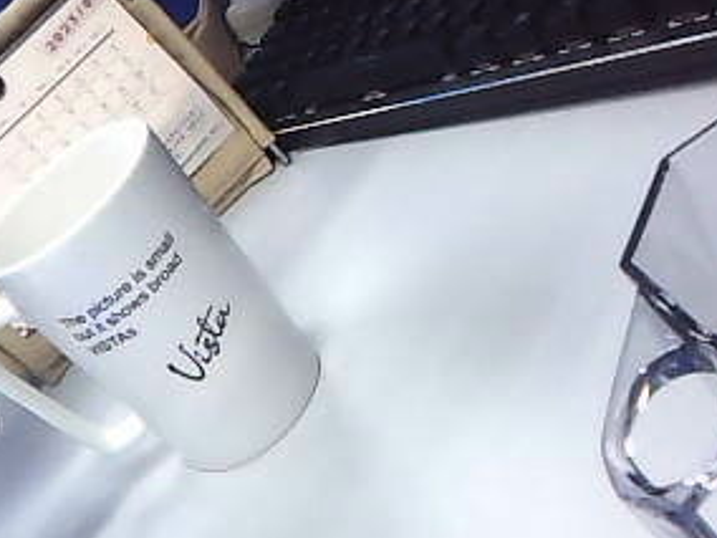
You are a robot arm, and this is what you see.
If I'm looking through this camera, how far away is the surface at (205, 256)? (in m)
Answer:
0.405
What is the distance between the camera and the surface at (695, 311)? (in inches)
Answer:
8.9
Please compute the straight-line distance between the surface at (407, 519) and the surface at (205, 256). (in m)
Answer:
0.114
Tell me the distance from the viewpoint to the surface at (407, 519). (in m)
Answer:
0.372
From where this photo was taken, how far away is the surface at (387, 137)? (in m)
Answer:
0.579
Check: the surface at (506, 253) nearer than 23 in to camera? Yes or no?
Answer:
Yes
